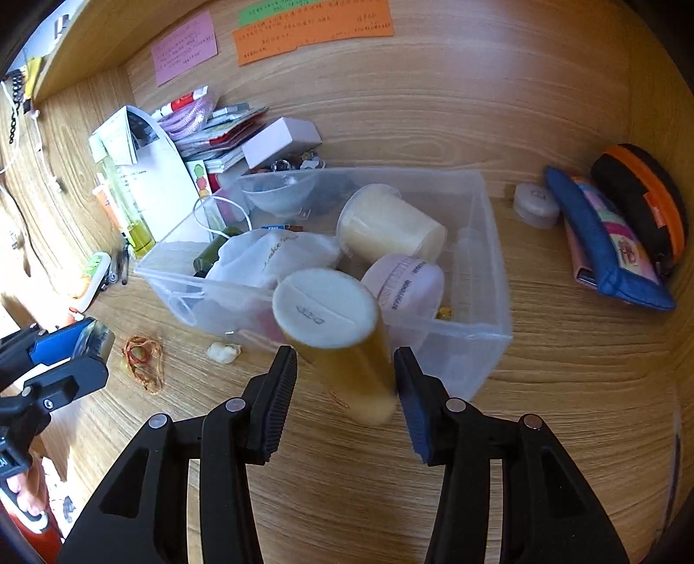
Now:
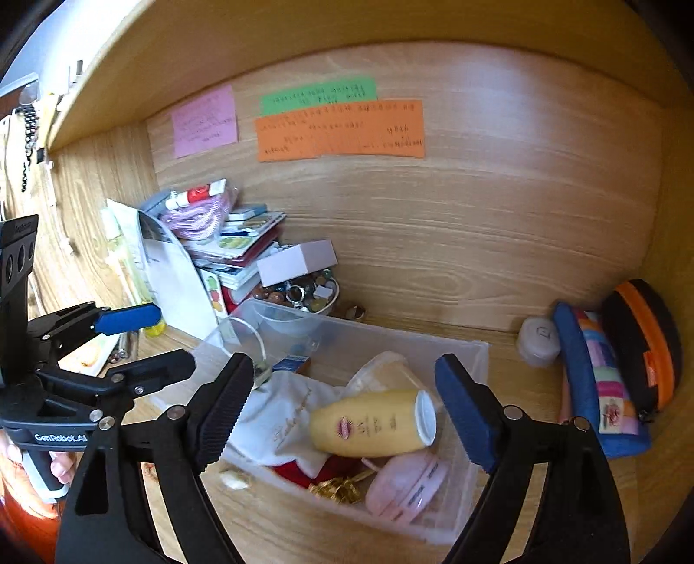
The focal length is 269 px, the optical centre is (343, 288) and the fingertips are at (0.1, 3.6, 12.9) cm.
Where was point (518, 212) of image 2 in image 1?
[491, 78]
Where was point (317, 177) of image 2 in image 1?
[295, 68]
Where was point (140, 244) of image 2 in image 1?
[129, 143]
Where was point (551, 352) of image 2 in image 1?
[549, 210]
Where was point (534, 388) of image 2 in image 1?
[539, 243]
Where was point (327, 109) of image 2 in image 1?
[300, 10]
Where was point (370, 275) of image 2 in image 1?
[355, 151]
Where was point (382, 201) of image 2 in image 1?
[358, 77]
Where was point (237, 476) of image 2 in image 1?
[224, 345]
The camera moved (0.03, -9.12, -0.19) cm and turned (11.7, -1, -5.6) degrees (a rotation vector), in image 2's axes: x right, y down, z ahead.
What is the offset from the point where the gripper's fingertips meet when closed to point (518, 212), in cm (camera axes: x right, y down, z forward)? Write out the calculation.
Match in image 1: (491, 78)
Lens distortion: too large to triangulate
Estimated depth ≈ 23.4 cm
Right of the camera ≈ 18.6 cm
Down from the camera ≈ -8.1 cm
Offset = (right, down, depth) - fingertips = (18.6, -8.1, 23.4) - (0.1, 3.6, 12.9) = (18.5, -11.7, 10.5) cm
Between the fingers? no
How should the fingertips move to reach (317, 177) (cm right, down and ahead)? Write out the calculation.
Match in image 1: (295, 68)
Lens distortion: too large to triangulate
Estimated depth ≈ 29.9 cm
Right of the camera ≈ -3.1 cm
Down from the camera ≈ -13.1 cm
Offset = (right, down, depth) - fingertips = (-3.1, -13.1, 29.9) - (0.1, 3.6, 12.9) = (-3.2, -16.7, 17.0) cm
Between the fingers? no
